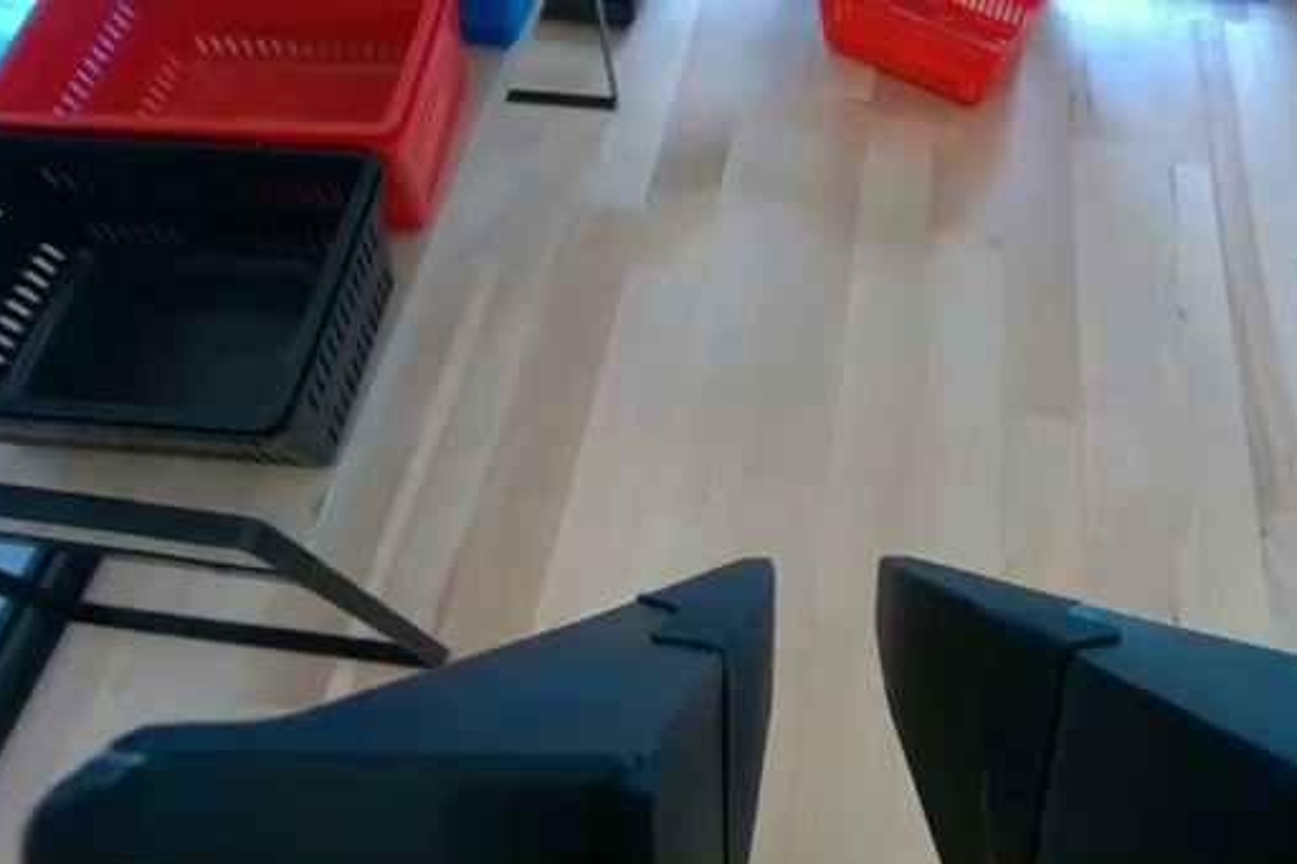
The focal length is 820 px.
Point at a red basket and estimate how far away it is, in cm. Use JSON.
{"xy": [941, 41], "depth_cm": 59.2}
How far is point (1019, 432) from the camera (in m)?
0.487
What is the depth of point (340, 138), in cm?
29.1
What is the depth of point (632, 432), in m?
0.483
